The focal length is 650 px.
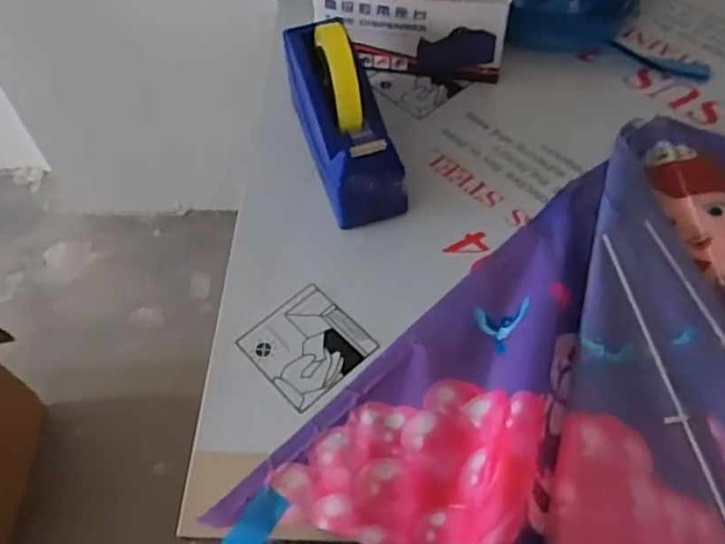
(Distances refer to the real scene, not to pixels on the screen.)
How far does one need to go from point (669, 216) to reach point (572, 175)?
0.337 ft

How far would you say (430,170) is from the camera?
68.5 centimetres

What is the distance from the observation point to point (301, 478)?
50.6 centimetres

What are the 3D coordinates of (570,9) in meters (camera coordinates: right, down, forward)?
(0.263, -0.331, 0.818)

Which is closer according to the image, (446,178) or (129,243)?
(446,178)

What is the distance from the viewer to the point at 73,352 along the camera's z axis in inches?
42.88

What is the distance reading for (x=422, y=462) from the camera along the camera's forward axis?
0.512 m

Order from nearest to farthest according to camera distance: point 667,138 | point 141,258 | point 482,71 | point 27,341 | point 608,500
point 608,500
point 667,138
point 482,71
point 27,341
point 141,258

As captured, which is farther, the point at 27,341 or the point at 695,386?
the point at 27,341

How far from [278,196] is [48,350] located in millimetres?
634

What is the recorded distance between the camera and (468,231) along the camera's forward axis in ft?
2.092

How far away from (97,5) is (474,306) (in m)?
0.909

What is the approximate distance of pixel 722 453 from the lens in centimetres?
48.9

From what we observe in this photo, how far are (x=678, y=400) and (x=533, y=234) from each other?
0.645 ft

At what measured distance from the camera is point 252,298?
1.991 feet

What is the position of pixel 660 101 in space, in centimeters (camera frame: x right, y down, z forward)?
(33.1, -19.0, 72.3)

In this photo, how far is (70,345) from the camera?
1.096m

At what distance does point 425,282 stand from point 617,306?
0.167 meters

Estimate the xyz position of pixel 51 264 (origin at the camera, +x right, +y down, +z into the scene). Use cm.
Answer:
(-57.9, -1.4, 121.7)

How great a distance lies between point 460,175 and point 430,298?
15.6 centimetres

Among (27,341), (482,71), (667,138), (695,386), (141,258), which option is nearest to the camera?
(695,386)

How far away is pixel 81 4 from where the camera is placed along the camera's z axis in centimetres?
110.0

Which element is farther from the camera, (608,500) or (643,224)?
(643,224)
